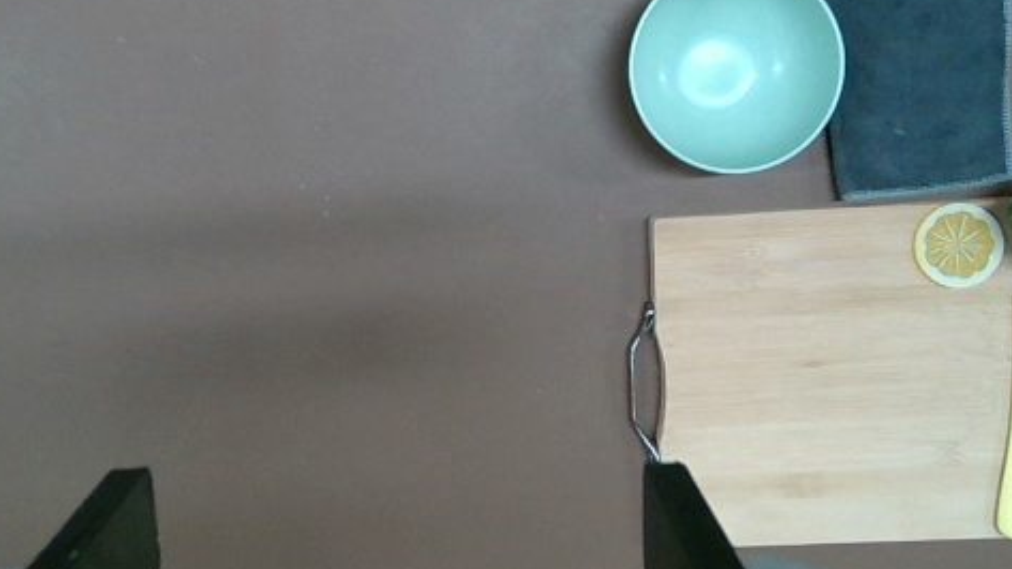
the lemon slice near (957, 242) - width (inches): 2.4
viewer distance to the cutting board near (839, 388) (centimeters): 57.0
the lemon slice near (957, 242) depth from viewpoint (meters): 0.556
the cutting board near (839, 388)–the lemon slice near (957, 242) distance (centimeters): 12.7
